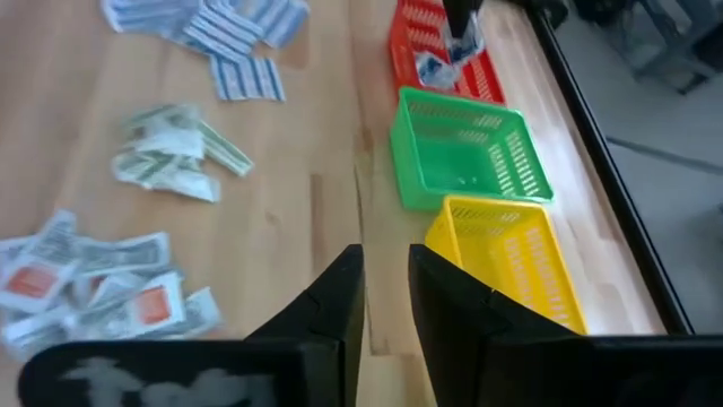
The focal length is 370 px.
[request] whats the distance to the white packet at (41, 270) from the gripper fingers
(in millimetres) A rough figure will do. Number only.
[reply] 233
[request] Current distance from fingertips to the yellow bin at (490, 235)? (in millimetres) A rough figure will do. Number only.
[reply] 279
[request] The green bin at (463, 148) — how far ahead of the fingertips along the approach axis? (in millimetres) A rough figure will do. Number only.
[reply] 319
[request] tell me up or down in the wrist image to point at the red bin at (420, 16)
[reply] up
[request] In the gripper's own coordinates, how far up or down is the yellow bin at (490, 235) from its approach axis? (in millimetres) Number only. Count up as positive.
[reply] -105
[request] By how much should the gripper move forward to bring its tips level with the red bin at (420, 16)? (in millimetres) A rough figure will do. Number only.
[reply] 406
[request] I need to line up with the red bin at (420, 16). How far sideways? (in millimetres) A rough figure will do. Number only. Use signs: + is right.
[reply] 64
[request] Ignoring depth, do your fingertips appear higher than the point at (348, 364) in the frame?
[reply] yes
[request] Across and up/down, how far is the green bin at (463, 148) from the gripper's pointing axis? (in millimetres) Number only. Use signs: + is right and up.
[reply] 108, -38
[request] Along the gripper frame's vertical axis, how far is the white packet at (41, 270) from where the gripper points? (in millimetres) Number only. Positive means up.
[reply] -62
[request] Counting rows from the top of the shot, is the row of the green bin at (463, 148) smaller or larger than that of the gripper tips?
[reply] smaller
